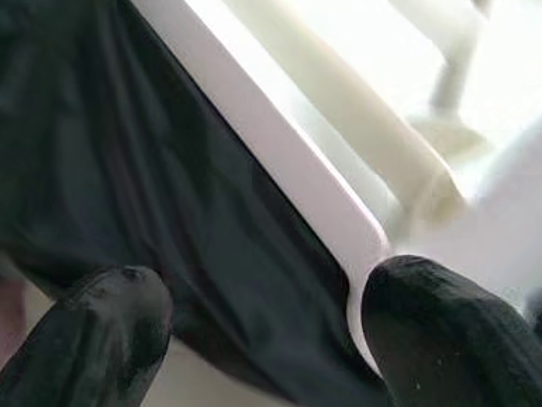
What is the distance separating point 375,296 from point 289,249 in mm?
129

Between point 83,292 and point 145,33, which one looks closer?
point 83,292

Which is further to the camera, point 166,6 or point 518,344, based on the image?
point 166,6

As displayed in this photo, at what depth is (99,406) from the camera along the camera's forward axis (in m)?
0.062

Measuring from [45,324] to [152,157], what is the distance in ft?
0.581

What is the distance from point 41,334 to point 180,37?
224mm

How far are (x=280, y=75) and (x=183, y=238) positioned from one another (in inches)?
3.65

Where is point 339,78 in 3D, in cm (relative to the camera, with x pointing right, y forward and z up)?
(2.9, 25.4, 5.4)

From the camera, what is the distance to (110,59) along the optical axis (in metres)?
0.266

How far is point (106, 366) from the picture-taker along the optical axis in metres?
0.066

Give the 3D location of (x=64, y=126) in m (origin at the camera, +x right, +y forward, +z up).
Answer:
(-0.090, 0.243, 0.034)

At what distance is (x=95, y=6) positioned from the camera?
0.284 m

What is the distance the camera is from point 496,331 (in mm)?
71

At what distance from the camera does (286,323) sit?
0.215 m

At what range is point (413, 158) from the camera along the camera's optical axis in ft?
0.784

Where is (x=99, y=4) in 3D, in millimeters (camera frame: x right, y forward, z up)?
(-86, 285, 99)

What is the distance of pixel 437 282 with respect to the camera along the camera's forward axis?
0.277 ft

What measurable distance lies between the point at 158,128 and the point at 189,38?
4.7 centimetres

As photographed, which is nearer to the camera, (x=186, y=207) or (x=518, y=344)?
(x=518, y=344)

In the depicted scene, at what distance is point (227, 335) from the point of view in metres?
0.210
